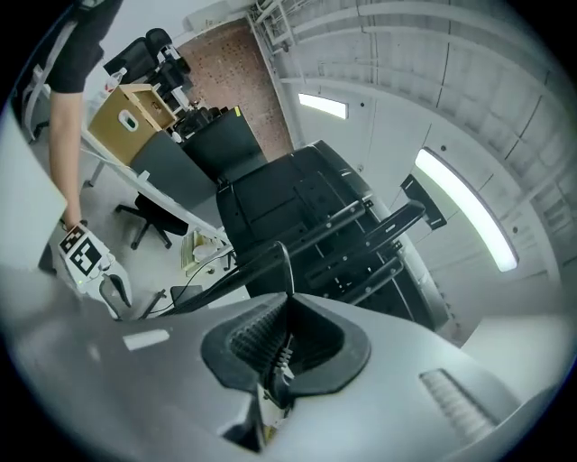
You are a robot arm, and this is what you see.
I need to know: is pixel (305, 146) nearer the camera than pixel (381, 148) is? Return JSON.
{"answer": true}
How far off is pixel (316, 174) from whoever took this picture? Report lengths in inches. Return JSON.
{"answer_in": 20.7}
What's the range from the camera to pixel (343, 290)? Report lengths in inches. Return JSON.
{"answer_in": 16.6}
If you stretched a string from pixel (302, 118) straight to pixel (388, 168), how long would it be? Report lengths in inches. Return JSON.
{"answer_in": 95.7}
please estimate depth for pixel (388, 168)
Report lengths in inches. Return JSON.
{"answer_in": 62.6}
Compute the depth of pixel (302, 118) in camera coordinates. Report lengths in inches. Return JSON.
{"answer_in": 109.0}
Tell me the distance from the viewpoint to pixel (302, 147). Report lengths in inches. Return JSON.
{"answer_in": 27.9}
